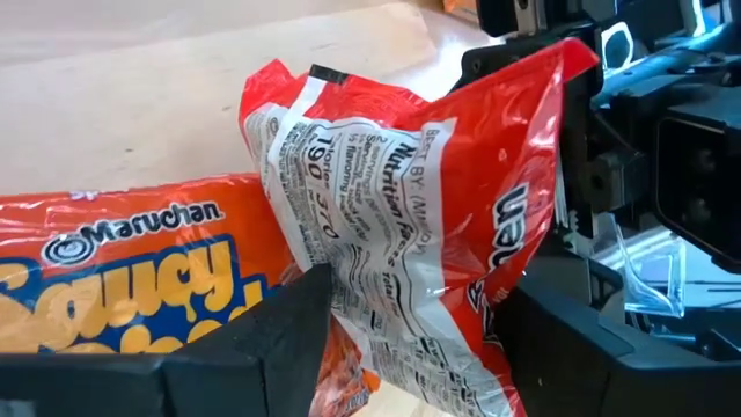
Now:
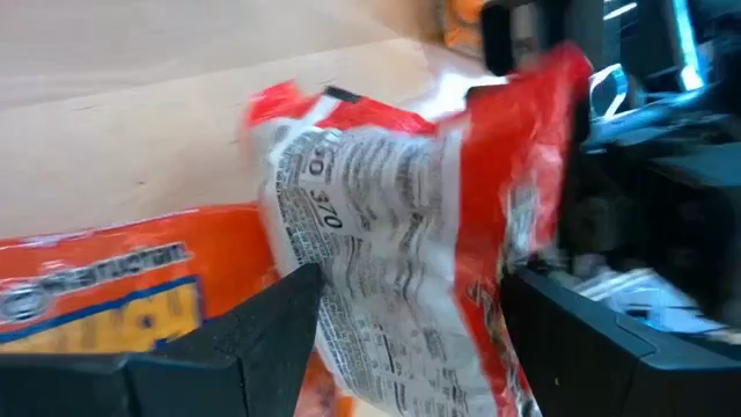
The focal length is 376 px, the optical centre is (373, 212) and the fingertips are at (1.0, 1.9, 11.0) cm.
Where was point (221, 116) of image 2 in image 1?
[211, 82]
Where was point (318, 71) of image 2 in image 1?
[314, 36]
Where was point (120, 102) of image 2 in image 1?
[111, 65]
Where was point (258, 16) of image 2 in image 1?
out of view
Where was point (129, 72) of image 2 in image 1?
[116, 33]
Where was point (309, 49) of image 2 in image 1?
[302, 13]
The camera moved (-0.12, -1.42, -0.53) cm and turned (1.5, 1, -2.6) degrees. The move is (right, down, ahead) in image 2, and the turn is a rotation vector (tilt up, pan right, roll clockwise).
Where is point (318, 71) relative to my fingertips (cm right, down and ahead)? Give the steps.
Same point in image 1: (314, 36)
Lens distortion: small
Corrected for the turn = (314, 36) rotated by (-1.5, -1, 2.6) degrees = (316, 45)
Parallax in y = 45 - 71 = -26 px
Pixels from centre = 45 - 212 = -167 px
Depth = (focal length * move down - pixels from centre * move ahead) / parallax = (376 * (-1.42) - (-167) * (-0.53)) / (-26) = (-533.92 - 88.51) / (-26) = -622.43 / (-26) = 23.9 cm
Right of the camera = (x - centre x) * depth / focal length = (318 - 373) * 23.9 / 376 = -3.5 cm
Down from the camera = (y - centre y) * depth / focal length = (71 - 212) * 23.9 / 376 = -9.0 cm
From the fingertips = (right, down, depth) - fingertips = (-3.5, -9.0, 23.9) - (1.0, 1.9, 11.0) = (-4.5, -10.9, 12.9) cm
If I closed now, would that point be between the fingertips? no
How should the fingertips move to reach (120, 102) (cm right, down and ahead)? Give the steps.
Same point in image 1: (111, 65)
Lens distortion: small
Corrected for the turn = (111, 65) rotated by (-1.5, -1, 2.6) degrees = (111, 63)
Parallax in y = 63 - 102 = -39 px
Pixels from centre = 63 - 212 = -149 px
Depth = (focal length * move down - pixels from centre * move ahead) / parallax = (376 * (-1.42) - (-149) * (-0.53)) / (-39) = (-533.92 - 78.97) / (-39) = -612.89 / (-39) = 15.7 cm
Right of the camera = (x - centre x) * depth / focal length = (120 - 373) * 15.7 / 376 = -10.6 cm
Down from the camera = (y - centre y) * depth / focal length = (102 - 212) * 15.7 / 376 = -4.6 cm
From the fingertips = (right, down, depth) - fingertips = (-10.6, -4.6, 15.7) - (1.0, 1.9, 11.0) = (-11.6, -6.5, 4.7) cm
If I closed now, would that point be between the fingertips? no
